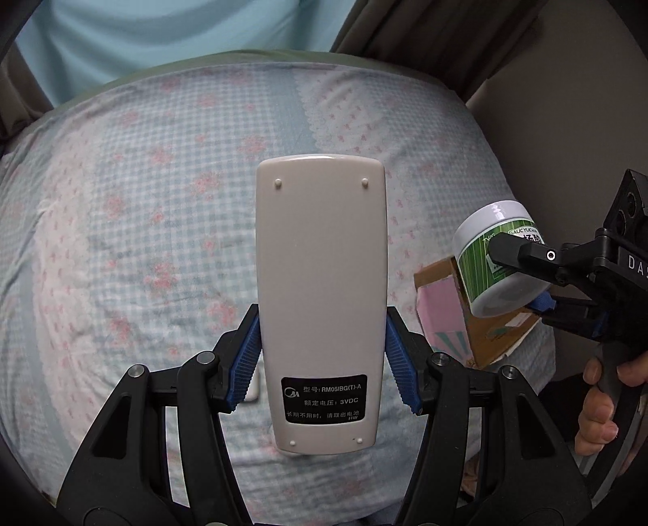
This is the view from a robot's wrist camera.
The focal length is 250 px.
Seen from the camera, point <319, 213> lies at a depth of 3.9 inches.
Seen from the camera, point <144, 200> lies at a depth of 12.3 inches.
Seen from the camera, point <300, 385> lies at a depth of 3.9 inches.
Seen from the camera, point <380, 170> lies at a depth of 3.9 inches.
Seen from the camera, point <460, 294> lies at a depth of 11.6 inches.
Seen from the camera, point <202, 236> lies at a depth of 12.9 inches.
